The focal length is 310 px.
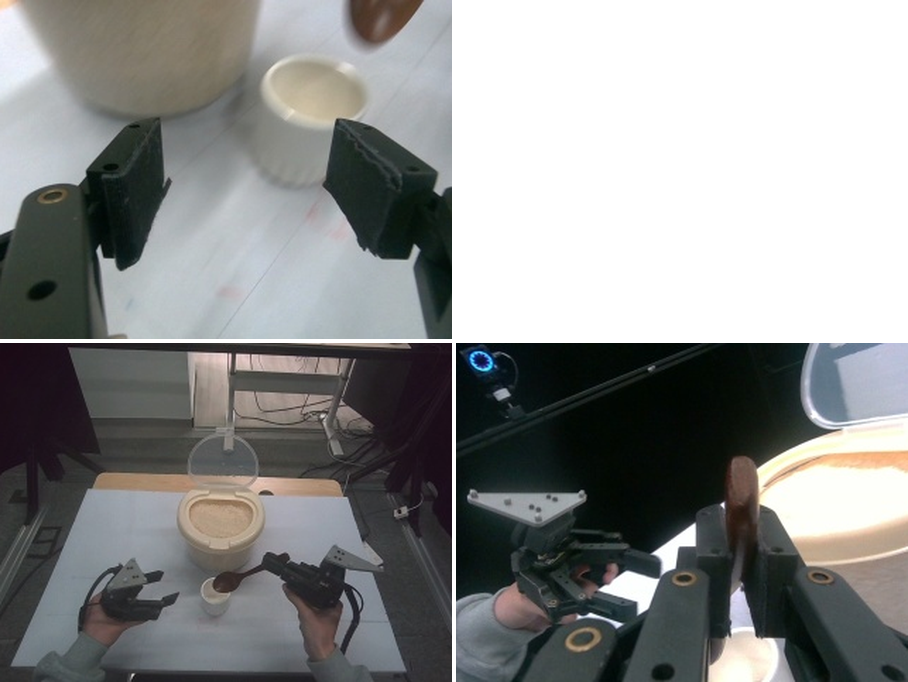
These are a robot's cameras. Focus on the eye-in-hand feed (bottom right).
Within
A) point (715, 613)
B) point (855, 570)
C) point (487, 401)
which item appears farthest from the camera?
point (487, 401)

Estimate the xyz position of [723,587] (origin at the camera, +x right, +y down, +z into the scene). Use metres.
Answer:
(0.011, 0.020, 0.079)

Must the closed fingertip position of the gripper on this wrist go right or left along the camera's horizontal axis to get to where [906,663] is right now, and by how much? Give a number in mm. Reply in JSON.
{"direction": "right", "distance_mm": 17}

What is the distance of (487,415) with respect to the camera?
1015 millimetres

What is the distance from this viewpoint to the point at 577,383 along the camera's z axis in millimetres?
1109

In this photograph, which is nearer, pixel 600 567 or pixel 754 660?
pixel 754 660

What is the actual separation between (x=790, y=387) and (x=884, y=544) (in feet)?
4.718

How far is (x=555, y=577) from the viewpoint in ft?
0.935

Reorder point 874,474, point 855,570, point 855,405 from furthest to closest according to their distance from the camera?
point 855,405, point 874,474, point 855,570

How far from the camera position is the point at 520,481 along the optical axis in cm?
107.8

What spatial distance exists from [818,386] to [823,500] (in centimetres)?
15.2

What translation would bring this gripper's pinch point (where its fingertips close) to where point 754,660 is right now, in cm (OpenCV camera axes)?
(4.5, 12.1, 14.8)

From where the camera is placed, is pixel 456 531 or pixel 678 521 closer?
pixel 456 531

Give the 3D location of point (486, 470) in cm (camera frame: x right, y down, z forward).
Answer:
(-62.4, -13.4, 103.0)

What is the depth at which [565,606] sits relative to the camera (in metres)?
0.266

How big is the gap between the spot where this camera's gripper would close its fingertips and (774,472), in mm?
224

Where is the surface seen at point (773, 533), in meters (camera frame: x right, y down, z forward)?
(0.026, 0.006, 0.087)

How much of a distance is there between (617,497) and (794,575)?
1193 mm

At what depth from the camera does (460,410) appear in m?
0.984

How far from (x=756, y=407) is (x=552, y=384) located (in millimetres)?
878

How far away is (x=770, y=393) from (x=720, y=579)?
1.547m

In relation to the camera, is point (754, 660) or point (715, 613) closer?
point (715, 613)

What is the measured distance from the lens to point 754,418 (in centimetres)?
145.0

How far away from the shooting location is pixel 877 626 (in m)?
0.053

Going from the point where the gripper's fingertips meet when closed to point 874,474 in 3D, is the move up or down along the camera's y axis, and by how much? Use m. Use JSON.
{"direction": "up", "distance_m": 0.040}

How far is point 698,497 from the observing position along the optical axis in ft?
4.569

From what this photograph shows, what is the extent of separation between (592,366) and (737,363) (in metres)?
0.648
